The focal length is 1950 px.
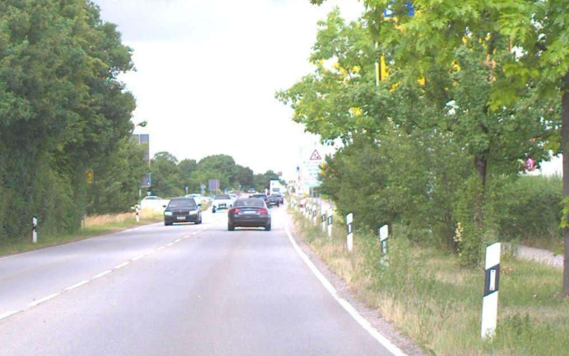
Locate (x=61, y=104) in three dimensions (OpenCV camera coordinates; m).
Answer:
(-6.99, -2.27, 60.67)

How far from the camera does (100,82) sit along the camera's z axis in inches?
2702

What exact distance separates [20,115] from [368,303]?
31273 mm

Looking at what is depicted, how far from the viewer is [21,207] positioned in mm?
62417

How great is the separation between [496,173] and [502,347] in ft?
58.0

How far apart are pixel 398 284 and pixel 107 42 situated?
45.1 meters

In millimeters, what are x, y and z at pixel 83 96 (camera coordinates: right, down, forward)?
(-6816, -2729, 65948)

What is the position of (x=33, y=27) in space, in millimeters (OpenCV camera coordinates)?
(-7482, -4453, 57843)

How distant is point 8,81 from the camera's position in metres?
52.6

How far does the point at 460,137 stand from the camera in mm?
40811

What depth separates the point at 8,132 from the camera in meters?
55.4

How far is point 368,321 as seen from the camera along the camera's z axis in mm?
22319

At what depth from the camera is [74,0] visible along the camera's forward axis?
61282 millimetres

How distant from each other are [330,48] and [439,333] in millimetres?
39553

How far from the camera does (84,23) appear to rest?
6519 centimetres

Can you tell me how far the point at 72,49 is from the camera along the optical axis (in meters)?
60.3
